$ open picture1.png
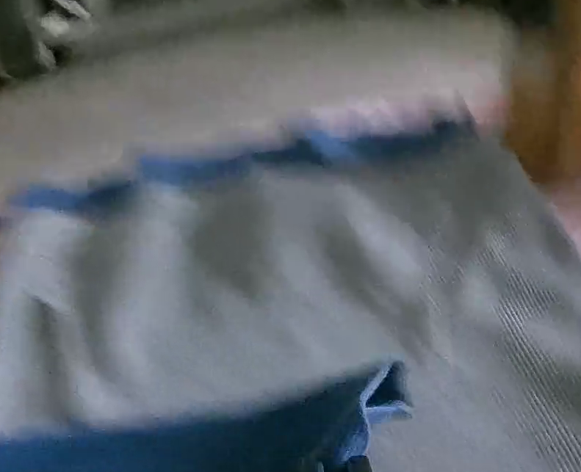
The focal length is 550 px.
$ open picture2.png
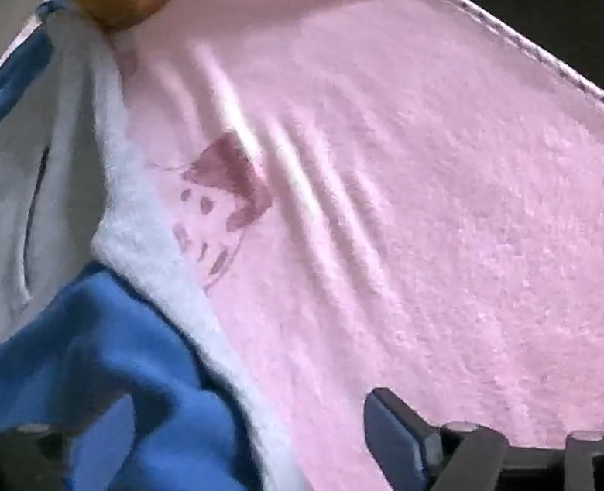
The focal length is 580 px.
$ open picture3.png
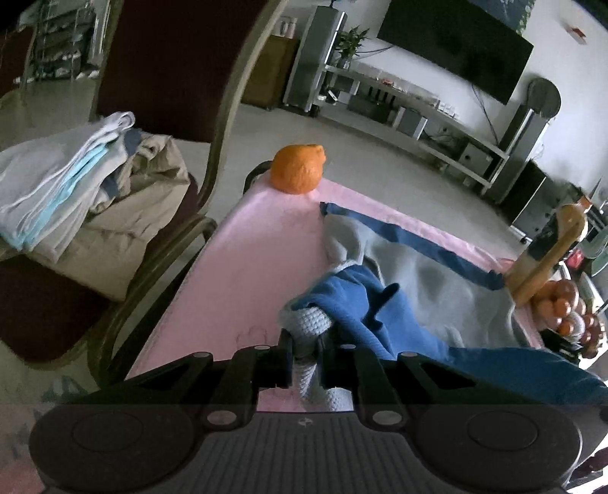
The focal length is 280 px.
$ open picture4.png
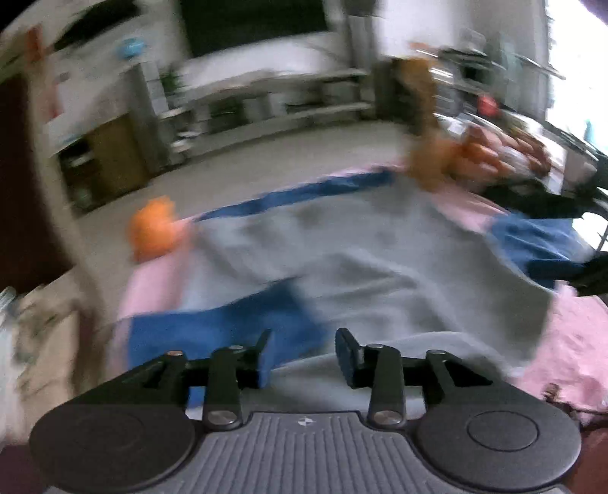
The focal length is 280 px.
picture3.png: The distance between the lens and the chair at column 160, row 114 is 39.6 cm.
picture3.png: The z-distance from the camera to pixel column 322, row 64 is 178.7 cm.
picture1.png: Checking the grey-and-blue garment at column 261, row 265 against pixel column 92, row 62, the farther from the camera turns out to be pixel column 92, row 62.
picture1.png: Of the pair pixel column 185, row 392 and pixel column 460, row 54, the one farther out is pixel column 460, row 54.
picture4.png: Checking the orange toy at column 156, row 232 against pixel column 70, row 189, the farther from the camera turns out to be pixel column 70, row 189.
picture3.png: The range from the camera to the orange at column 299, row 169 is 48.4 cm.
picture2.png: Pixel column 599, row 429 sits 15.3 cm from the camera.
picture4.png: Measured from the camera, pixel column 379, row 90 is 205.0 cm away.
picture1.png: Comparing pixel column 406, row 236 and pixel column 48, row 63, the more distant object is pixel column 48, row 63.
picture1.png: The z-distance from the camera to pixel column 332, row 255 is 32.8 cm.
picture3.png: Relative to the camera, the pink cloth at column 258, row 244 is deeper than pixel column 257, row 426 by 36.3 cm.
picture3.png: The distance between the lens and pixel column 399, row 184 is 174.7 cm.
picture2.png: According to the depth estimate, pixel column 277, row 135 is 26.0 cm from the camera.
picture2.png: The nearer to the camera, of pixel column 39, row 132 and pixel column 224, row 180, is pixel column 224, row 180.
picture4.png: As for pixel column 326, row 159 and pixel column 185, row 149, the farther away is pixel column 185, row 149.
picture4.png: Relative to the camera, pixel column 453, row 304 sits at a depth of 30.9 cm.
